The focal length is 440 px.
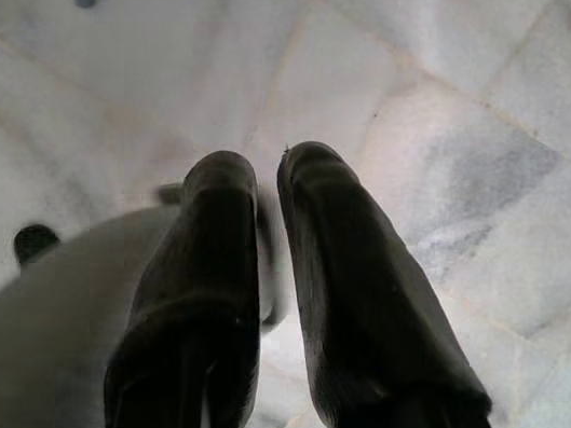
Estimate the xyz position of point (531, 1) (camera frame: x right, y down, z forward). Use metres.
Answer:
(0.315, -0.273, 0.564)

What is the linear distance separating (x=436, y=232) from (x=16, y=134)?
23.16 inches

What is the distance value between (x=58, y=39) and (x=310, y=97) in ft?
1.113

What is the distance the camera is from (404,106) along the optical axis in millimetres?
577

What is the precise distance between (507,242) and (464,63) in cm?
25.2

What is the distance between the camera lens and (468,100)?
0.579 m

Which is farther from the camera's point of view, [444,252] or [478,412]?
[444,252]

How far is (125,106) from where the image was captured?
560mm

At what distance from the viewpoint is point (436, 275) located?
2.024ft

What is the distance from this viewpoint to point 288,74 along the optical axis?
564mm

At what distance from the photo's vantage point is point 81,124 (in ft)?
1.840

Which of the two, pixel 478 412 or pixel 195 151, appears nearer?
pixel 478 412

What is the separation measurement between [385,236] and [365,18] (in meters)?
0.552

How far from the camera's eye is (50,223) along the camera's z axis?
1.891ft

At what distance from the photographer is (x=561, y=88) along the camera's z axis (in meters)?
0.583

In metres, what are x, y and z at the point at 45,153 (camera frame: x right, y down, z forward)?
(-0.325, -0.082, 0.564)

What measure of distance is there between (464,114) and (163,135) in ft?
1.318

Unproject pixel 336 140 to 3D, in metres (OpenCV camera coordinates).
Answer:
(0.066, -0.098, 0.579)

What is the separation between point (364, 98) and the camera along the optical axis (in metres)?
0.573

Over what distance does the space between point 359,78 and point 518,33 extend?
0.212 metres

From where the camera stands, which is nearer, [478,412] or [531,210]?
[478,412]
